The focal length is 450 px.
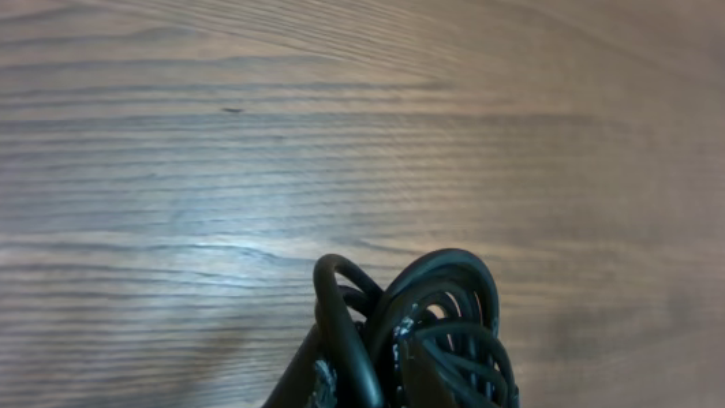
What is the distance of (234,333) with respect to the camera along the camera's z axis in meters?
0.23

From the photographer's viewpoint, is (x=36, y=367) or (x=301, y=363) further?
(x=36, y=367)

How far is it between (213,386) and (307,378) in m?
0.17

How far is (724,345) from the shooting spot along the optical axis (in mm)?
417

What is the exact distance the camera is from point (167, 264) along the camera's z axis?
8.67 inches

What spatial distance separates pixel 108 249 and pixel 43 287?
0.03m

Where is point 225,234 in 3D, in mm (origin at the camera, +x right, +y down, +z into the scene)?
(-72, 16, 236)

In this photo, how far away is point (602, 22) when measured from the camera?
458mm

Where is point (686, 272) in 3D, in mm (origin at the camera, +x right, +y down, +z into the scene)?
(310, 65, 417)

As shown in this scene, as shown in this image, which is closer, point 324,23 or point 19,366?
point 19,366

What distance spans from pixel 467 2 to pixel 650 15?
29.6cm

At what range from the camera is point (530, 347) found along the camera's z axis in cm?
31.1

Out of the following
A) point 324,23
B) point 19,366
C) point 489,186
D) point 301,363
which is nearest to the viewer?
point 301,363

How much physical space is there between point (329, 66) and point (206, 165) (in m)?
0.11

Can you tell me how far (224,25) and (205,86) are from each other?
0.04 metres

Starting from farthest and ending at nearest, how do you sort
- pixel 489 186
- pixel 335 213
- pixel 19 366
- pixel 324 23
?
pixel 489 186 → pixel 324 23 → pixel 335 213 → pixel 19 366

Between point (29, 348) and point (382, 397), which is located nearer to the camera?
point (382, 397)

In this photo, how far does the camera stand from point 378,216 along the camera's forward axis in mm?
280

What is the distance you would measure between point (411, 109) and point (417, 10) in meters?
0.09

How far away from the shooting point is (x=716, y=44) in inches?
22.65

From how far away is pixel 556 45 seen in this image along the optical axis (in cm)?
41.0

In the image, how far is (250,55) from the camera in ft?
0.87

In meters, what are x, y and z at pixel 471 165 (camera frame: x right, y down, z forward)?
(0.081, -0.028, 0.325)
